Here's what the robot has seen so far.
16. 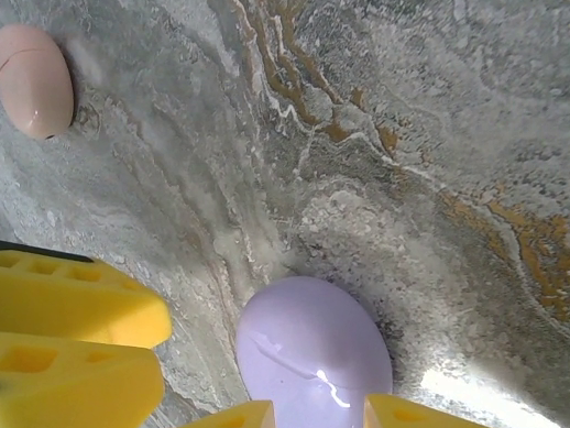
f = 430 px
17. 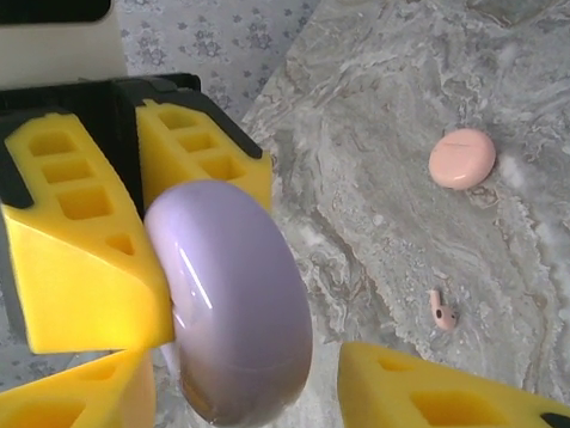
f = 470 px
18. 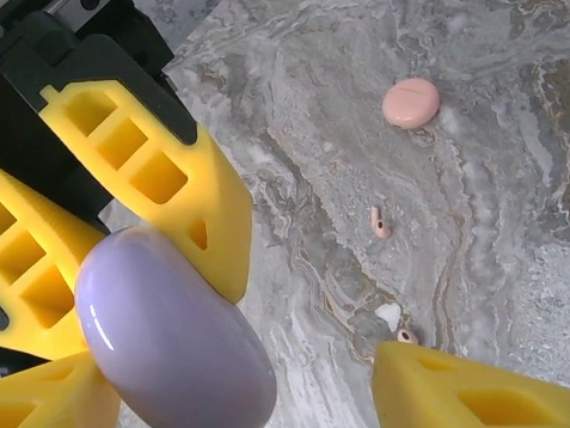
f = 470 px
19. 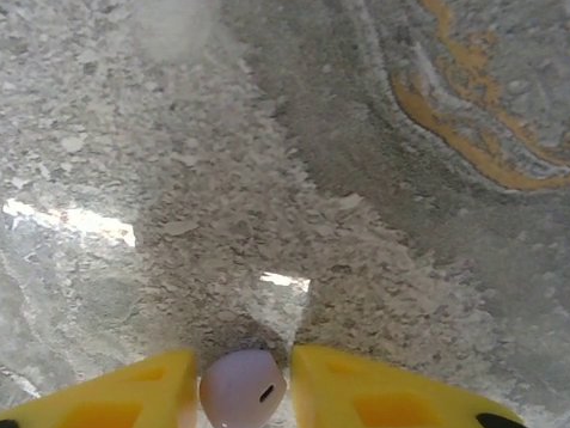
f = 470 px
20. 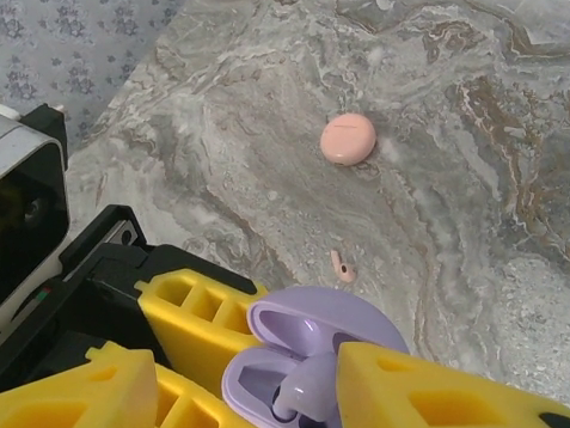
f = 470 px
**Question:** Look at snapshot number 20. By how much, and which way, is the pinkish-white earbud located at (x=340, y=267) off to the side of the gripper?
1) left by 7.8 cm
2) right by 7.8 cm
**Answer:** 2)

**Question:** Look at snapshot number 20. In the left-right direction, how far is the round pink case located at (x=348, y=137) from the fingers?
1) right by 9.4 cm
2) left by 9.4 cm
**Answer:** 1)

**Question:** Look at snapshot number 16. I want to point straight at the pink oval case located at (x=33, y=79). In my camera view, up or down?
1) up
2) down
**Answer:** 1)

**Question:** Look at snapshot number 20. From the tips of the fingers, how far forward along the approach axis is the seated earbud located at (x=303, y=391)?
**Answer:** 1.7 cm.

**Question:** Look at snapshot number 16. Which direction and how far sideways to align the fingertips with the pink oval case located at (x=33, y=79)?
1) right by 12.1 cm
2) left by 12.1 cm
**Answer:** 2)

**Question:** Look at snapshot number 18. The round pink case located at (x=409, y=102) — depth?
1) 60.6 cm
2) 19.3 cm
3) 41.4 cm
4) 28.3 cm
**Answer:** 3)

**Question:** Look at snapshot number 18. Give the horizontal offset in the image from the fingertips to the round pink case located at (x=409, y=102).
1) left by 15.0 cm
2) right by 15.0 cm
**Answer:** 2)

